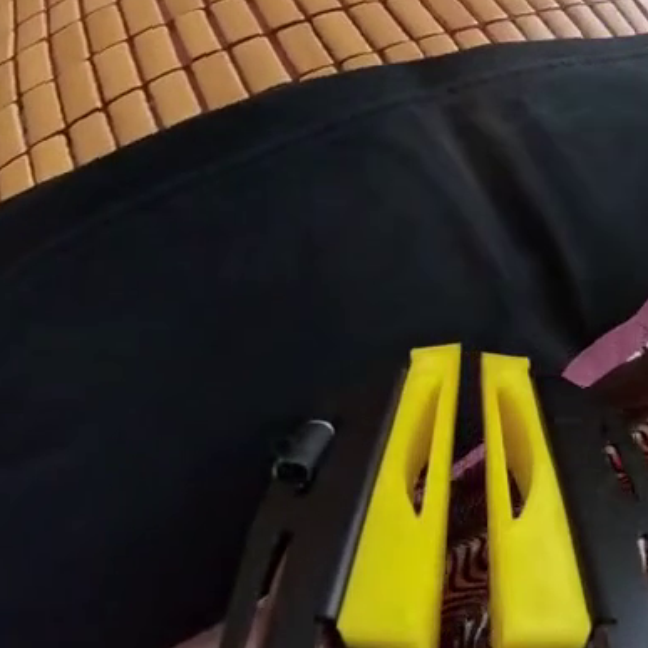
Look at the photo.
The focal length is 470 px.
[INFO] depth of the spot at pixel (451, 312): 22 centimetres
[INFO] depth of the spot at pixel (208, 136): 24 centimetres
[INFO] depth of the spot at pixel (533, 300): 22 centimetres
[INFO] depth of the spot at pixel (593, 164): 23 centimetres
